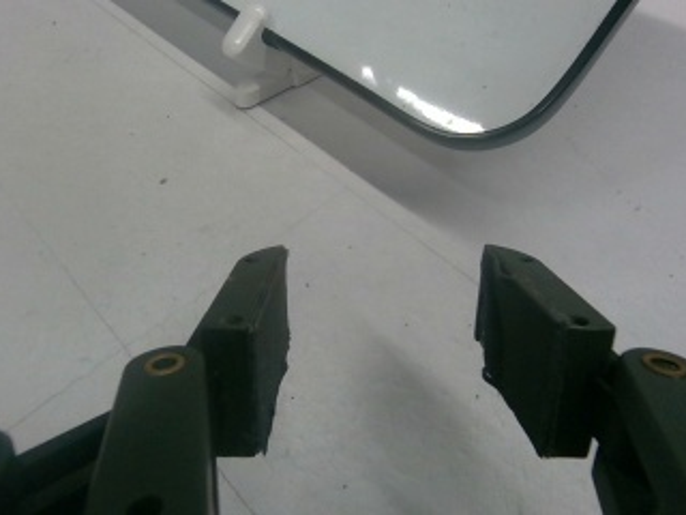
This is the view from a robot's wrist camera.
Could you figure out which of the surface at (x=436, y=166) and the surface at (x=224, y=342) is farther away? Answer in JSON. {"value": "surface at (x=436, y=166)"}
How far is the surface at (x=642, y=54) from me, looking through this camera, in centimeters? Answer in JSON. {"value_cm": 23.2}
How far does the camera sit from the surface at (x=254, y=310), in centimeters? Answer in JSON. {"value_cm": 7.6}
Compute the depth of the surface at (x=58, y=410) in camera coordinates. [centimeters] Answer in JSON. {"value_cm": 12.5}
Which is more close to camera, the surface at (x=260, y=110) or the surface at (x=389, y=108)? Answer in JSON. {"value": "surface at (x=389, y=108)"}
